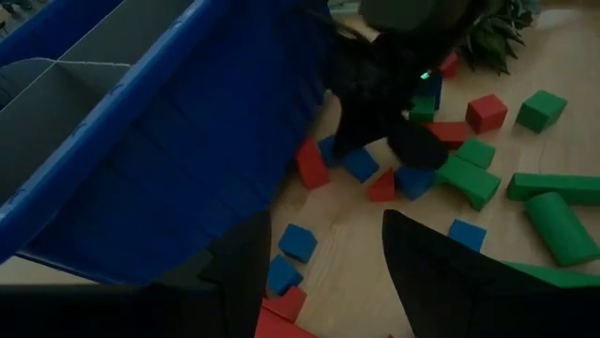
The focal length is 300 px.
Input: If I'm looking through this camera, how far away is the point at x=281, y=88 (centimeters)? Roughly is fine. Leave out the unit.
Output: 33
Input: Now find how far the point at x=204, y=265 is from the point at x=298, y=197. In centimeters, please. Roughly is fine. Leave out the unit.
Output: 32
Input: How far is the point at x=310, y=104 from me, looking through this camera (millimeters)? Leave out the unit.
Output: 408
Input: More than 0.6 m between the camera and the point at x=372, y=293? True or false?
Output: False
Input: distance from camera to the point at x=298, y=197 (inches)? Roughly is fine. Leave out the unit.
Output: 15
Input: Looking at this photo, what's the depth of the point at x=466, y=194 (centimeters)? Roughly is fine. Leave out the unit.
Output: 31
